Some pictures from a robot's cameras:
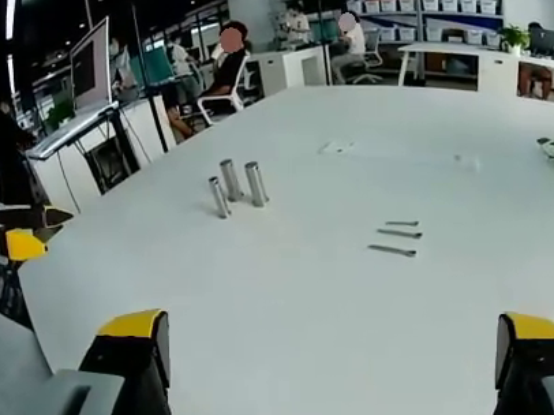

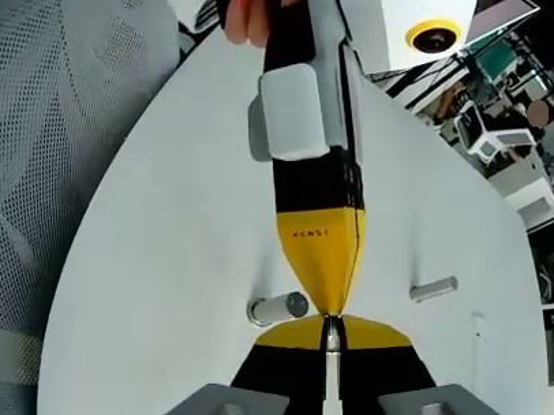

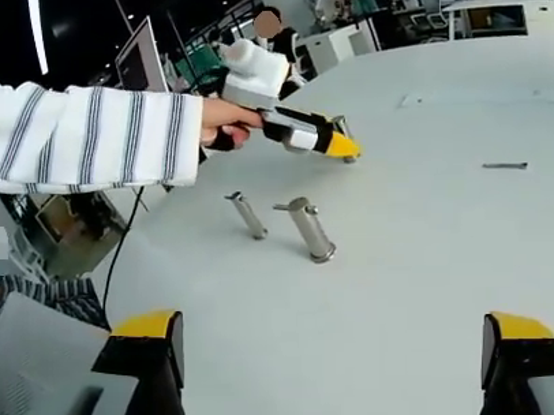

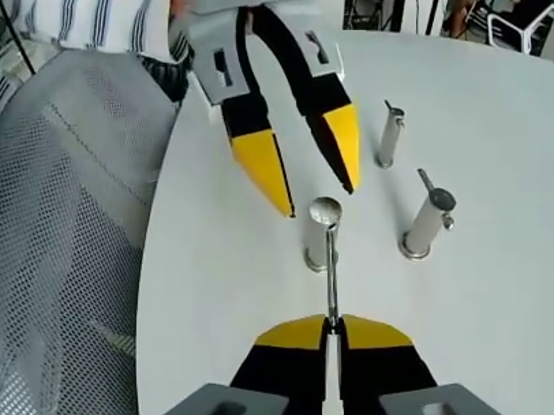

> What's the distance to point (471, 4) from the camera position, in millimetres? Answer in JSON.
{"result_mm": 1387}
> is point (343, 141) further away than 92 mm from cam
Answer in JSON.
{"result": true}
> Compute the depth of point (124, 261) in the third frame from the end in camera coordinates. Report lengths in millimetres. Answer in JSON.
{"result_mm": 210}
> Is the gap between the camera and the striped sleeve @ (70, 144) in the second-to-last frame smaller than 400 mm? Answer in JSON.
{"result": true}
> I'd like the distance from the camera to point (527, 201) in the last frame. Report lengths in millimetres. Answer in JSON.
{"result_mm": 225}
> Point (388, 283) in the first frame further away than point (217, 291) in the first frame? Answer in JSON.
{"result": false}
